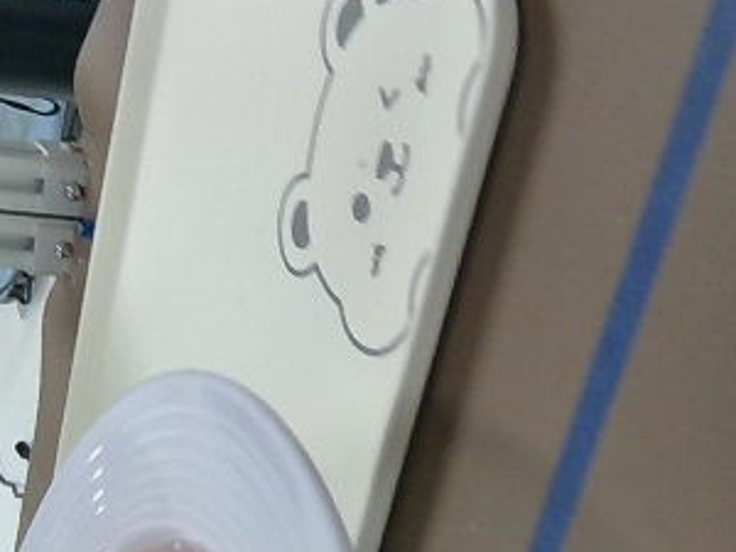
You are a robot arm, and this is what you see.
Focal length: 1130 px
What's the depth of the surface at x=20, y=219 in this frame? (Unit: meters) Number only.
0.574
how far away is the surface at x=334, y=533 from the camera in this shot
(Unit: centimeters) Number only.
14.9
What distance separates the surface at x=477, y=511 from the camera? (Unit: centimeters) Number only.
31.3
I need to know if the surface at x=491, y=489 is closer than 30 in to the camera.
Yes.
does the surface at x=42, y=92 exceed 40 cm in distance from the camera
Yes.
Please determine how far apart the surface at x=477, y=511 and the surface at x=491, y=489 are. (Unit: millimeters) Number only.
9
